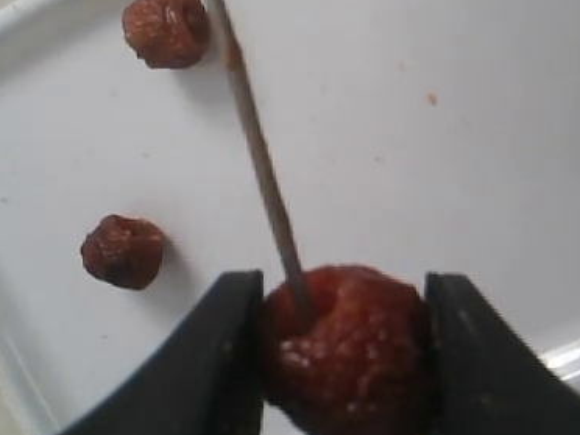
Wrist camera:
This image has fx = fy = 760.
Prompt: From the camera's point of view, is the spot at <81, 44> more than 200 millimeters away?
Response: yes

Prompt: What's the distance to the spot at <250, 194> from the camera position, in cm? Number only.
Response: 26.1

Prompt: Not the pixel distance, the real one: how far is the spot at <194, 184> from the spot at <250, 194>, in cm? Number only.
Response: 2.0

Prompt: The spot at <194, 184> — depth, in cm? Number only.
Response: 26.5

